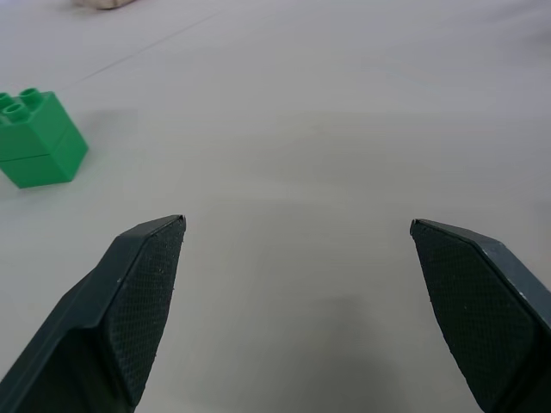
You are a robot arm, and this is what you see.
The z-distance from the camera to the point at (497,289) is 6 centimetres.
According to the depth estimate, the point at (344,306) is 11 centimetres from the camera.
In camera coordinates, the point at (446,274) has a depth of 8 centimetres.
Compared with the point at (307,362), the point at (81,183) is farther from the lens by 11 centimetres.
